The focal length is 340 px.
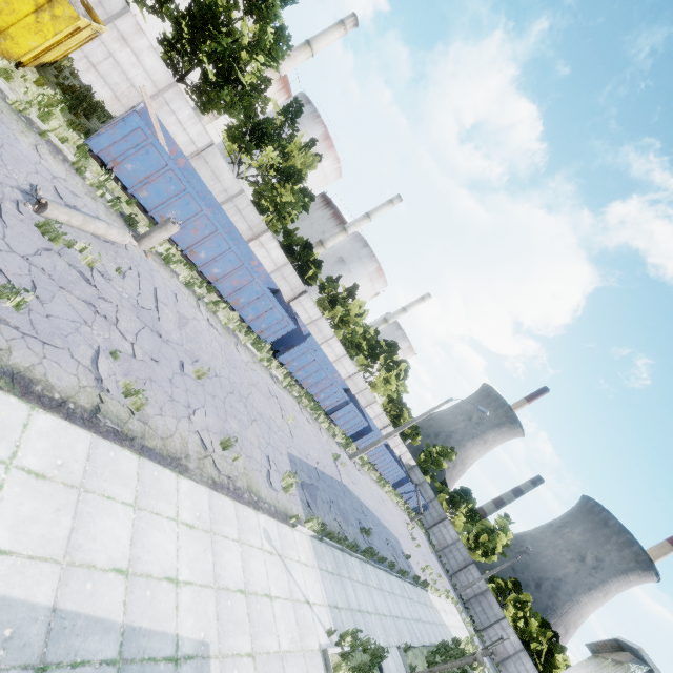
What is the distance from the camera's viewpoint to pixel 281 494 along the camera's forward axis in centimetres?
1110

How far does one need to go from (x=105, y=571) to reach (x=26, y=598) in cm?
102

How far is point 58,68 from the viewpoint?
13422 mm

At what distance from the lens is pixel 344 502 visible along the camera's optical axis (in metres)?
17.6

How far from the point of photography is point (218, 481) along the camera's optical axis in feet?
27.1

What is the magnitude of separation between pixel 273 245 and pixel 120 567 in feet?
69.1

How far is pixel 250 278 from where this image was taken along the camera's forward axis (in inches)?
661

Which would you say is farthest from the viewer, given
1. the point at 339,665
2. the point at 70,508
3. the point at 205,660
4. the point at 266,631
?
the point at 339,665

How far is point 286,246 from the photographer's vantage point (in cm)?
2775

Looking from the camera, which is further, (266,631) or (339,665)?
(339,665)

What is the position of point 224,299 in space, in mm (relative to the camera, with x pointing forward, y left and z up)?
(16938, 5637, 1879)

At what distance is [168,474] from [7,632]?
3.38 m

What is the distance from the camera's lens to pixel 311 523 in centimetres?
1146

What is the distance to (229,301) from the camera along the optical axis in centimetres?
1716

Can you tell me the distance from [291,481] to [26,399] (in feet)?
27.6

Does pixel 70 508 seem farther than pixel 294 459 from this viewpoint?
No

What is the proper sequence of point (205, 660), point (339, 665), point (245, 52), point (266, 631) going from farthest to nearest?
point (245, 52), point (339, 665), point (266, 631), point (205, 660)

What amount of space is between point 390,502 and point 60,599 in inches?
1278

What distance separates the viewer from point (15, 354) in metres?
5.18

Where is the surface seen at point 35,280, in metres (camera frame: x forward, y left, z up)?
(6.34, 5.68, 1.06)

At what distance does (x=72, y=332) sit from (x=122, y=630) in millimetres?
5012

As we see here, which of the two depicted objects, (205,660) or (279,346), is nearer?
(205,660)

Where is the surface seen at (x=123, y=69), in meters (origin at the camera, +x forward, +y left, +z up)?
(15.84, 10.03, 12.55)
